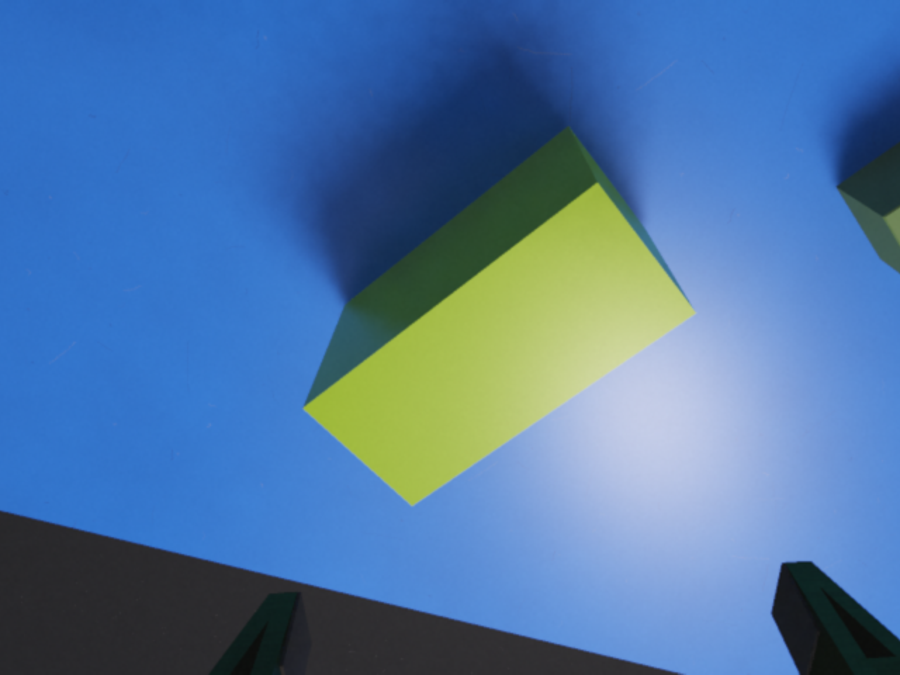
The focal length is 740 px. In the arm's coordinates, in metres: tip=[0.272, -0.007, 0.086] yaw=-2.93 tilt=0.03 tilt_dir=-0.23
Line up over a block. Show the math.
Block: at (494, 322)
Spot straight below the gripper: (522, 366)
Offset right in the picture ≈ -0.007 m
Offset up in the picture ≈ 0.014 m
Picture right, in the arm's axes = (cos(yaw), sin(yaw)) = (cos(-2.93), sin(-2.93)) = (-0.978, -0.210)
Picture up, in the arm's axes = (-sin(yaw), cos(yaw)) = (0.210, -0.978)
Move = offset right * picture right + offset up * picture up = -0.007 * (-0.978, -0.210) + 0.014 * (0.210, -0.978) = (0.010, -0.012) m
Target = tip + move = (0.272, -0.007) + (0.010, -0.012) = (0.282, -0.019) m
Distance to move = sqrt(0.010^2 + (-0.012)^2) = 0.016 m
Lined up before moving (within 0.02 m)? 0.016 < 0.02, so yes
